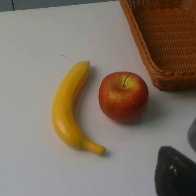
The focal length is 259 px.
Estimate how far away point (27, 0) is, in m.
0.705
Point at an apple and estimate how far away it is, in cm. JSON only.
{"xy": [123, 96], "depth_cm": 39.0}
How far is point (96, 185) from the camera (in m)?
0.378
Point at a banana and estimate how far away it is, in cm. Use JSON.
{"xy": [69, 110], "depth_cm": 42.4}
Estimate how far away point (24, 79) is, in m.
0.502
